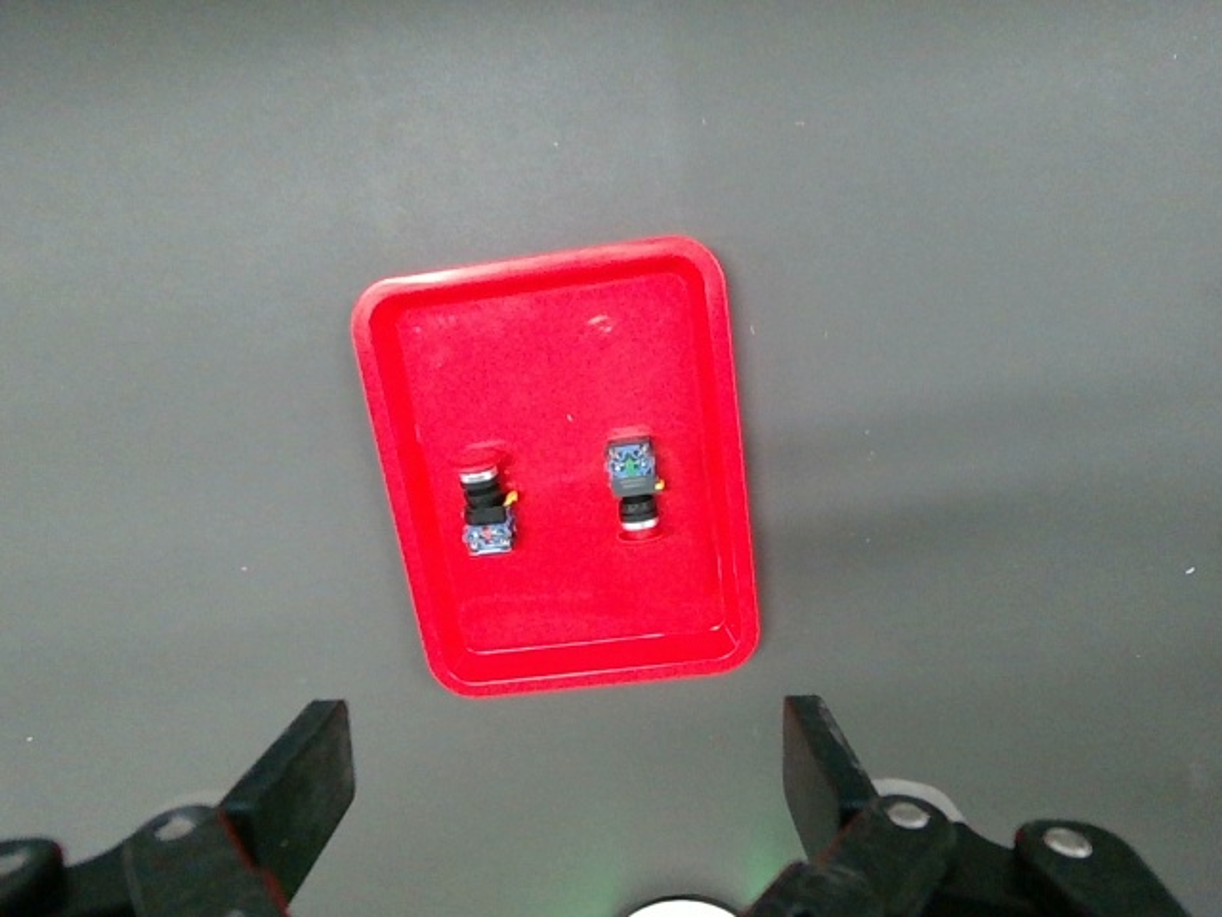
The red tray has a width of 0.266 meters.
